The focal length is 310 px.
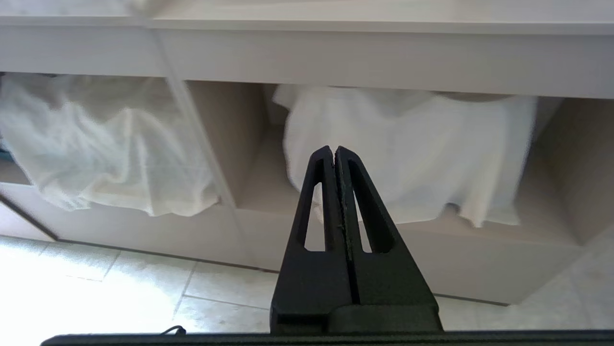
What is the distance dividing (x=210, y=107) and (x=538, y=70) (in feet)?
1.811

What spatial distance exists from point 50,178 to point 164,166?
398 mm

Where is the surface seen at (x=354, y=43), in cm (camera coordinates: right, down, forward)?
(6.3, -17.7, 42.2)

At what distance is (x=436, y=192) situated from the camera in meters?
0.721

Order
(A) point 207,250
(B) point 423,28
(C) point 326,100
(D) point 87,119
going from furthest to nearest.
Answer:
(A) point 207,250 > (D) point 87,119 > (C) point 326,100 > (B) point 423,28

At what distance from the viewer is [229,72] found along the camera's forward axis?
498 millimetres

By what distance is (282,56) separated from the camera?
0.459 meters

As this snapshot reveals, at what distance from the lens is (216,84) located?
0.654 meters

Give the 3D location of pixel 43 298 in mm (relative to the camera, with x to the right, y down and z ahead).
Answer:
(-954, 448, 1127)

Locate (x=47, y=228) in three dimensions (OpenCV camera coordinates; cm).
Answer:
(-97.5, 20.4, 116.6)

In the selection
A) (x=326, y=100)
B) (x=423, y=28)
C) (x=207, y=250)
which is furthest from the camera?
(x=207, y=250)

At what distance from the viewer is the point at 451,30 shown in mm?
384

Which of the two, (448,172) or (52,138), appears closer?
(448,172)

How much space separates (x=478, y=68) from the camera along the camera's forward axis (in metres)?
0.423

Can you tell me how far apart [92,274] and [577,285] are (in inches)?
66.71

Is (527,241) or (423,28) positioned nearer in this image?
(423,28)

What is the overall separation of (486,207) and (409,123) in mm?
276

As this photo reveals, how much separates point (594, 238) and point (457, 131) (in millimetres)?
411

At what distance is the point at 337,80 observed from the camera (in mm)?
476

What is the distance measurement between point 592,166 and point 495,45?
52.3 cm

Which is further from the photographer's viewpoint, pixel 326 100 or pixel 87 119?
pixel 87 119

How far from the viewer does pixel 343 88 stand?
605mm

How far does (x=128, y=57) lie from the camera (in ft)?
1.682
